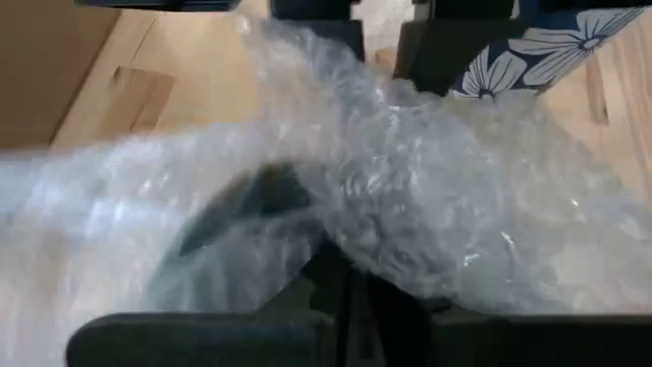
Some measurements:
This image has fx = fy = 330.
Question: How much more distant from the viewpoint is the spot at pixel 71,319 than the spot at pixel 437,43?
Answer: 0.060 m.

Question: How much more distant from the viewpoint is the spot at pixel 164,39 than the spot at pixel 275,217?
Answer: 0.157 m.

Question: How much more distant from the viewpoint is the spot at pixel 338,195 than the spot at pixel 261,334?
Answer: 0.063 m.

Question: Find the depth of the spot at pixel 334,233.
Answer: 0.097 m.

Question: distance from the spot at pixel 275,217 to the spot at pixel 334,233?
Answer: 0.020 m.

